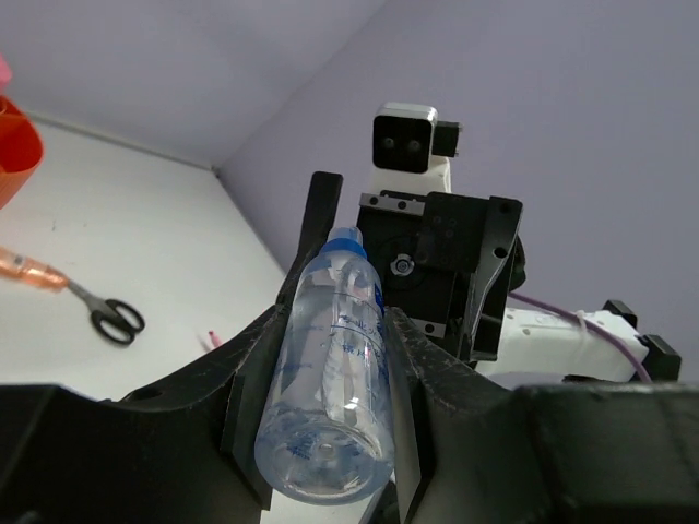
dist point column 191, row 254 to point column 641, row 373? (in centimetres) Format: JSON -> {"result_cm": 61.4}
What distance separates point column 483, row 192 from the camera? (in centimetres) Format: JSON -> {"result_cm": 81.3}
how far away is point column 641, row 373 from the camera in this shot
(in centimetres) Format: JSON -> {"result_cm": 41.8}
I want to know how far point column 304, row 62 is from the camera. (in centimetres) Format: JSON -> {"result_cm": 88.7}
How far does the camera sit from point column 636, row 30? (in centimetres) Format: JSON -> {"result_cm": 72.5}
camera to point column 379, row 403 distance pls
(in centimetres) Format: JSON -> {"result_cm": 9.9}
